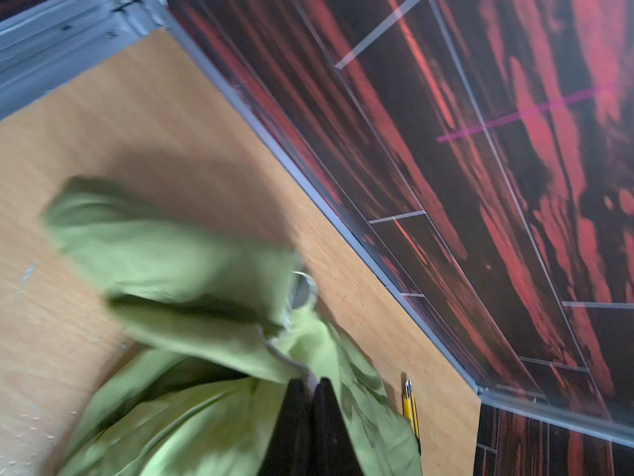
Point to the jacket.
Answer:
(179, 264)

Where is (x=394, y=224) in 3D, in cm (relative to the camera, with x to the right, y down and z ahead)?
(13.3, -2.2, 46.8)

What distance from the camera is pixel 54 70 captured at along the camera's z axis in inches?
10.40

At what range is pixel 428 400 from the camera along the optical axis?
624 mm

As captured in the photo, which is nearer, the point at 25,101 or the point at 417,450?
the point at 25,101

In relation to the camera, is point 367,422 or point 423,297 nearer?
point 367,422

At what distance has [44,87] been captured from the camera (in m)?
0.256

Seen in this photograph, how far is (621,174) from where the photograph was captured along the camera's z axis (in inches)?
10.60

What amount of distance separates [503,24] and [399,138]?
0.444 feet

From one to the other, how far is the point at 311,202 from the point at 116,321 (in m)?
0.314

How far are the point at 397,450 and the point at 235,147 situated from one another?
51.8cm

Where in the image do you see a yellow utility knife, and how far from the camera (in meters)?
(409,405), 0.546 meters

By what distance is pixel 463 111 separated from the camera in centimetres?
29.1

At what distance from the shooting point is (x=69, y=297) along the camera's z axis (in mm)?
242

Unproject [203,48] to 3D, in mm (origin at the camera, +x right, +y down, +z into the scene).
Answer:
(-163, -254, 381)

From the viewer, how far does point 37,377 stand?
8.71 inches

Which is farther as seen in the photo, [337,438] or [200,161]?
[200,161]

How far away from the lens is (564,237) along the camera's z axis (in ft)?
1.127

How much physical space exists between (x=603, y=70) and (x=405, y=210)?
24.2 cm
